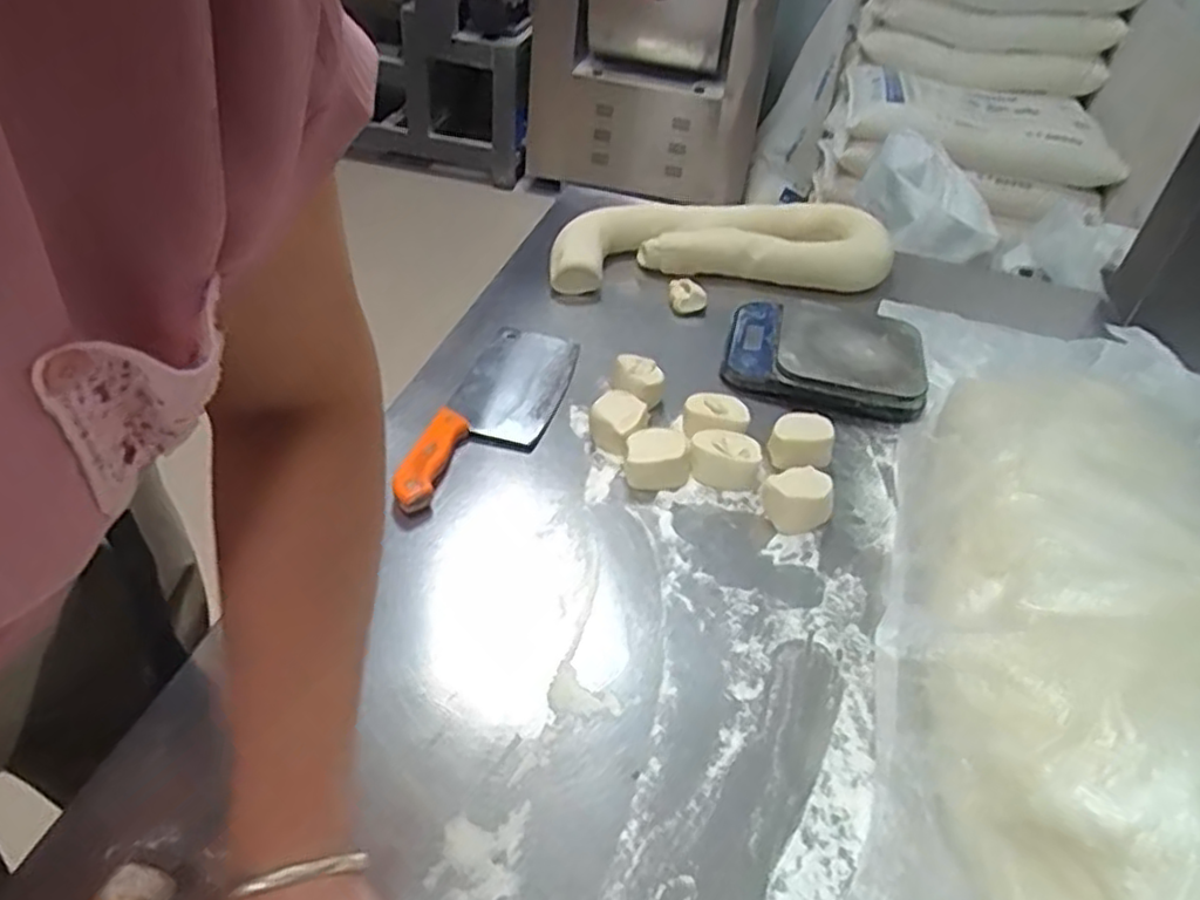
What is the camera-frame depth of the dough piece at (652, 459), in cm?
66.1
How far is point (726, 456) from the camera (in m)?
0.659
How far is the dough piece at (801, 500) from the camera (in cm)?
64.4
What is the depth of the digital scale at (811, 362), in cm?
81.7
